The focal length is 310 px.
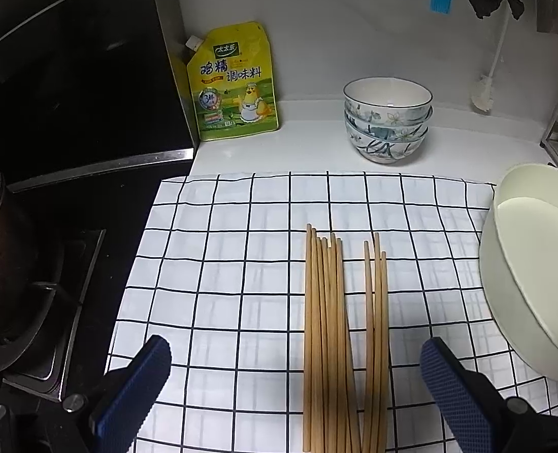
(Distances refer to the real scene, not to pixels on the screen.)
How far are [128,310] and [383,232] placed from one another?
0.963 feet

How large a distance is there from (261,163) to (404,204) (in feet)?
0.67

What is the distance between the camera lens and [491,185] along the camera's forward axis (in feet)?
1.17

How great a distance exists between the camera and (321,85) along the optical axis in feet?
1.47

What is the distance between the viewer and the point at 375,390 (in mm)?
234

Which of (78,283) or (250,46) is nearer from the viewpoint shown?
(78,283)

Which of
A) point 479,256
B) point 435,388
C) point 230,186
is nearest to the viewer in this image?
point 435,388

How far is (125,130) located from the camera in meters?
0.42

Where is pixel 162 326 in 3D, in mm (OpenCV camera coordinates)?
(-117, 98, 283)

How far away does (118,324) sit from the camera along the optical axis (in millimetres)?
281

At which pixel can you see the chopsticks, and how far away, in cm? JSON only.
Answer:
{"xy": [342, 357], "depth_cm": 25.7}

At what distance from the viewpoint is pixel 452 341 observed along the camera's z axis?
25.6cm

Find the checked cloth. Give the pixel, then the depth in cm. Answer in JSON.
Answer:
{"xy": [215, 276], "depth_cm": 31.9}

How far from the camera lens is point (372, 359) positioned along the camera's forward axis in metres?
0.25

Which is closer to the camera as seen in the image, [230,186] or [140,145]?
[230,186]

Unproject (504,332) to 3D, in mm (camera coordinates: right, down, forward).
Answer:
(228, 103, 239)

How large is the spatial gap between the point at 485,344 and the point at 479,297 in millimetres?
54

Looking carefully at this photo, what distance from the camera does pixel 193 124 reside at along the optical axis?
17.54 inches

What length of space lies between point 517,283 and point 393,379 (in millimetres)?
141
